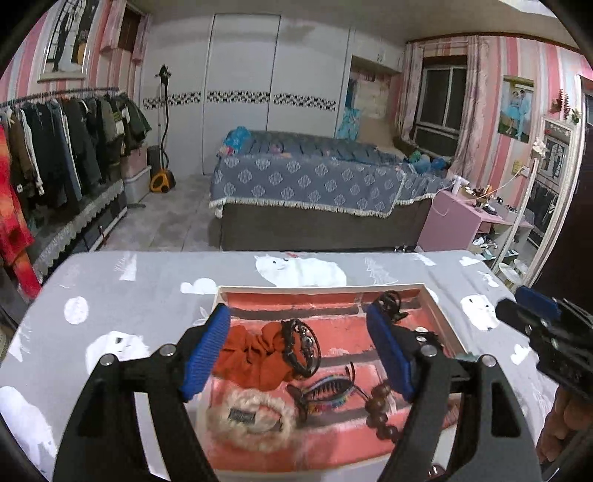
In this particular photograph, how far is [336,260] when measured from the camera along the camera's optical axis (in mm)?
439

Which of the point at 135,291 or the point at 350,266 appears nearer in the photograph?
the point at 135,291

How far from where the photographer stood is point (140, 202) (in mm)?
2205

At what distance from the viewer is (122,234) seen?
1650 mm

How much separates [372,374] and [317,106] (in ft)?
11.092

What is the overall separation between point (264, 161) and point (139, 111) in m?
1.648

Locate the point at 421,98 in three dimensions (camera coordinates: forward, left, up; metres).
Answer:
(2.542, -1.875, 2.191)

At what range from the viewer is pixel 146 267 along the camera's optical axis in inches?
13.60

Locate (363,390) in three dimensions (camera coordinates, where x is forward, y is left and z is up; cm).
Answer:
(21.9, -7.8, -17.1)

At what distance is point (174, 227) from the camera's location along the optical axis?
187.7cm

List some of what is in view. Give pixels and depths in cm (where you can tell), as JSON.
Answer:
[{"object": "black bracelet", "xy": [302, 349]}, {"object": "orange scrunchie", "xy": [256, 356], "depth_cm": 21.8}, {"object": "clothes rack", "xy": [63, 137]}, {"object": "brown bead bracelet", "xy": [382, 412]}, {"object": "cream fluffy scrunchie", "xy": [252, 419], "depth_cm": 16.8}, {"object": "shallow white-rimmed tray", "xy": [346, 335], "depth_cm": 29.0}]

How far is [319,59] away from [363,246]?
8.935ft

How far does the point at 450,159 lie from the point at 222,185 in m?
2.528

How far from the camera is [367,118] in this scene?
10.131ft

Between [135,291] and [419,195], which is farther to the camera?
[419,195]

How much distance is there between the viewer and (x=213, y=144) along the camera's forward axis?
112.66 inches

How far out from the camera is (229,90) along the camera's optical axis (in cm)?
250.3

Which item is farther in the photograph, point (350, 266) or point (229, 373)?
point (350, 266)
